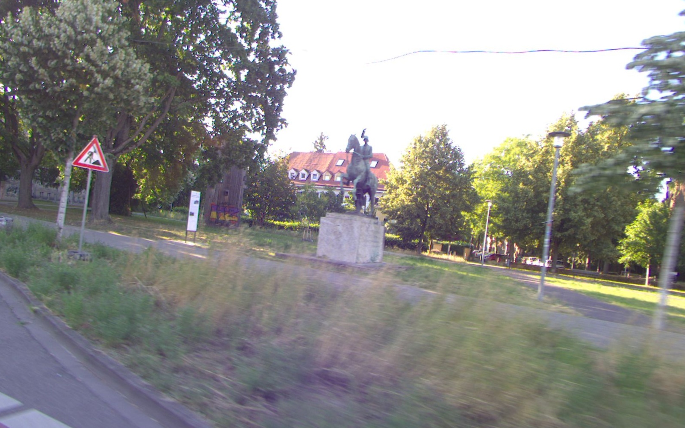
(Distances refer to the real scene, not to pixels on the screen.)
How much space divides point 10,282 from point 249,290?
4.01 metres

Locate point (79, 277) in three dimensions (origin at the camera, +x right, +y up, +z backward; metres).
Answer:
(-4.08, -0.94, -6.47)

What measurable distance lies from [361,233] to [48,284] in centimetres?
1094

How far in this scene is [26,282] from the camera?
6846 mm

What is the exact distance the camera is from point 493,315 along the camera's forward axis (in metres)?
5.94

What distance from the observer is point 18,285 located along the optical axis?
6563 millimetres

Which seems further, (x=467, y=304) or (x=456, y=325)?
(x=467, y=304)

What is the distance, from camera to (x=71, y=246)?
1090 centimetres

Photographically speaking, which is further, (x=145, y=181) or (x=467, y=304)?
(x=145, y=181)

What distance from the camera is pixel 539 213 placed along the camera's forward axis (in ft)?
116

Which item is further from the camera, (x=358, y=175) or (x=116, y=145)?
(x=116, y=145)

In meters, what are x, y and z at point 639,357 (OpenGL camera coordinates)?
(3.47, -1.61, -4.89)

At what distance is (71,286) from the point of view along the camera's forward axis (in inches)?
257

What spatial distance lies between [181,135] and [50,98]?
40.3 ft

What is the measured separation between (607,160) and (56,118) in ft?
39.5

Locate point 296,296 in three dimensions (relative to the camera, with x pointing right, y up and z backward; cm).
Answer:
(-56, -98, -513)

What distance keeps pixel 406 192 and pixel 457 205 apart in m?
4.74

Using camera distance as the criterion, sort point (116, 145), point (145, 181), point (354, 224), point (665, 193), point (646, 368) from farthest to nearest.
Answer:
point (145, 181) > point (116, 145) > point (354, 224) > point (665, 193) > point (646, 368)

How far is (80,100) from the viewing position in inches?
423

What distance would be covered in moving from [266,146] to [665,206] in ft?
102

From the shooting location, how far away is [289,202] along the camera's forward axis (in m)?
53.5

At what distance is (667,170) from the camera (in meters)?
5.79

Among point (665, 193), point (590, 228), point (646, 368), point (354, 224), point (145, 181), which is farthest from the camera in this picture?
point (590, 228)
